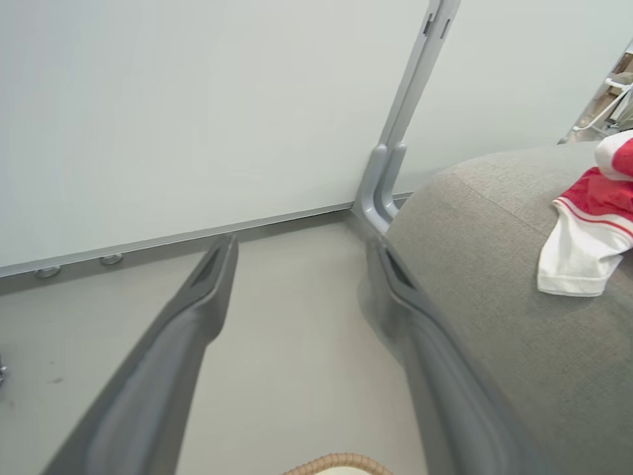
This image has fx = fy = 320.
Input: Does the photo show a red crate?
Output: No
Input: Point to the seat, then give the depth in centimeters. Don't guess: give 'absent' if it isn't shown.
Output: (529, 344), 39.7 cm
